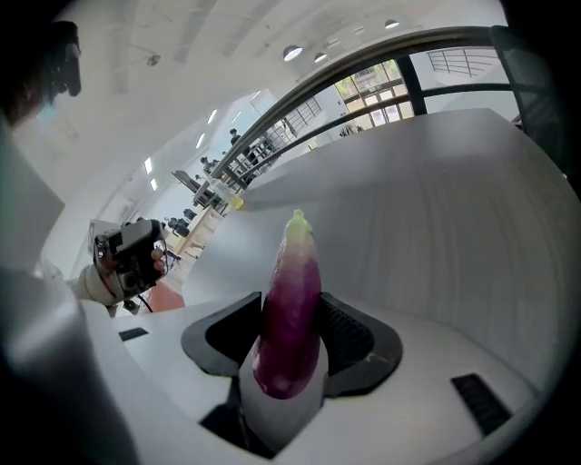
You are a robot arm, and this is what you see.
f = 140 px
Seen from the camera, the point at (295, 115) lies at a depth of 480.5 centimetres.
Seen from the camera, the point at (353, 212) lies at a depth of 23.1 centimetres.
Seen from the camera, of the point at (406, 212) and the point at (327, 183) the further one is the point at (327, 183).
